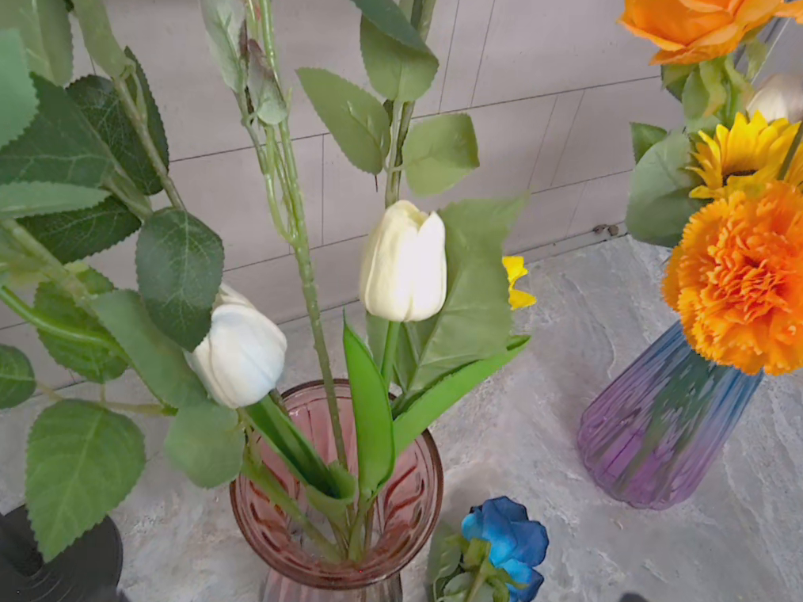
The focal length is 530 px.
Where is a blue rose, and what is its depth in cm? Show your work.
Location: (499, 523)
Edges: (491, 563), (539, 523)
Apparent size = sqrt((539 - 491)^2 + (563 - 523)^2) = 62 px
Real size: about 4.5 cm
Depth = focal length * real size / apparent size = 530 * 4.5 / 62 = 38.5 cm
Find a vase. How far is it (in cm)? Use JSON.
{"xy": [657, 424], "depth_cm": 41.4}
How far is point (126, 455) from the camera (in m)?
0.164
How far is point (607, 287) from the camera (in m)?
0.653
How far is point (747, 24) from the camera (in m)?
0.254
